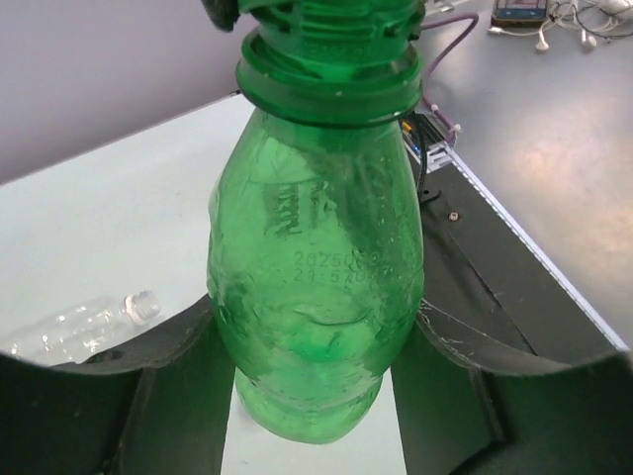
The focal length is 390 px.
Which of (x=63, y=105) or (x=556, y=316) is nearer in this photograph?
(x=556, y=316)

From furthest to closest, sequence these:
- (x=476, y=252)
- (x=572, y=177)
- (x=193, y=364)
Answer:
(x=572, y=177) > (x=476, y=252) > (x=193, y=364)

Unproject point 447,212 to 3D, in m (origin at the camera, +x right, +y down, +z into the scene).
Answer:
(0.136, -0.030, 0.411)

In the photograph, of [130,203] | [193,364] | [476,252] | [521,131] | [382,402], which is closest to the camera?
[193,364]

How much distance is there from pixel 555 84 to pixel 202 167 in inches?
18.85

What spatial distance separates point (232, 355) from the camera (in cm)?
10.8

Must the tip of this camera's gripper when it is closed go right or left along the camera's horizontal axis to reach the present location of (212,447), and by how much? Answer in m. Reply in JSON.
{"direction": "left", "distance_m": 0.026}

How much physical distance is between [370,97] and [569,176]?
1.417ft

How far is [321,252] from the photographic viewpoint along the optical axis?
8.1 centimetres

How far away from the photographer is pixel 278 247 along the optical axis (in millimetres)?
82

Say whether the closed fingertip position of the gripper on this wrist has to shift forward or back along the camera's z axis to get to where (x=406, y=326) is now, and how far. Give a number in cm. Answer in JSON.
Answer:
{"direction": "back", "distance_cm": 4.8}

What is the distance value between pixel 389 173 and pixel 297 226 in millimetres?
23

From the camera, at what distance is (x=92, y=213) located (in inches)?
20.16

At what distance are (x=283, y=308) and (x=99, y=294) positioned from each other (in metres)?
0.428

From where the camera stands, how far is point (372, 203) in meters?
0.082

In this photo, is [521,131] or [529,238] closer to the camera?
[529,238]

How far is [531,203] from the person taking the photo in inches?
15.86

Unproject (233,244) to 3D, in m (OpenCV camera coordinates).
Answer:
(-0.020, 0.001, 0.088)

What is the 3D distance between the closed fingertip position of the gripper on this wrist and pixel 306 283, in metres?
0.067

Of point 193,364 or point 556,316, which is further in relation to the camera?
point 556,316

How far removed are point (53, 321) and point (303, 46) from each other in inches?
15.79

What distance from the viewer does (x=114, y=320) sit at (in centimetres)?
36.2

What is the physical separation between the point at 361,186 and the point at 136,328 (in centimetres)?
37.1

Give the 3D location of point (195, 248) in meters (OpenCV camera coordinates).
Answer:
(-0.145, 0.010, 0.450)

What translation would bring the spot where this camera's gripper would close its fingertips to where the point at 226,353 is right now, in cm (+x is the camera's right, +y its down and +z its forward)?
(-2.6, 1.5, -3.7)

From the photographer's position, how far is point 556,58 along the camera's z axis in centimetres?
52.4

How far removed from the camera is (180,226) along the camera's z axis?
47.4cm
